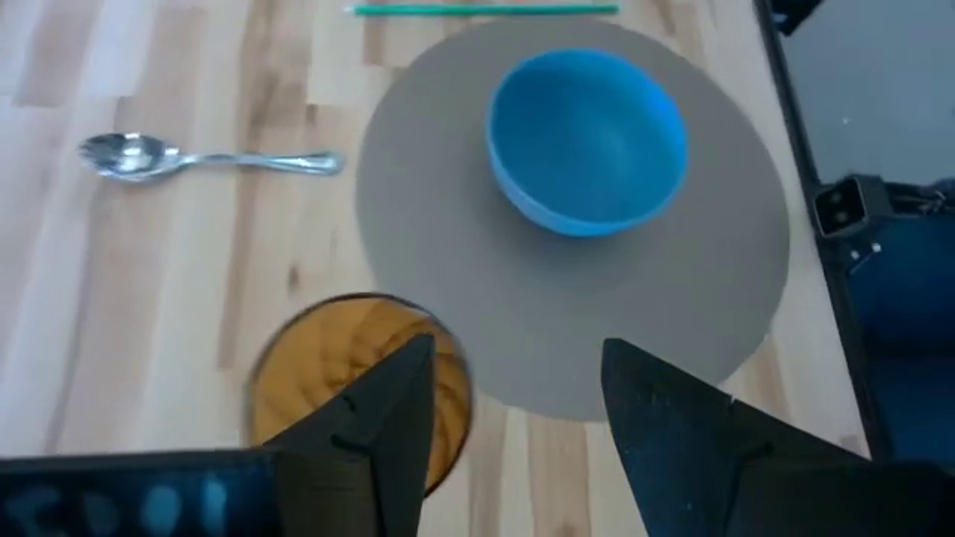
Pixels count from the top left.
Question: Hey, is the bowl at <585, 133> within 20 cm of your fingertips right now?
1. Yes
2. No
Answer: 2

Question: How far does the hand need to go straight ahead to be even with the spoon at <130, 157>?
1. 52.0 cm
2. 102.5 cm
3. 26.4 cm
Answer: 3

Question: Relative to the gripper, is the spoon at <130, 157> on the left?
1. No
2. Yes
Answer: 2

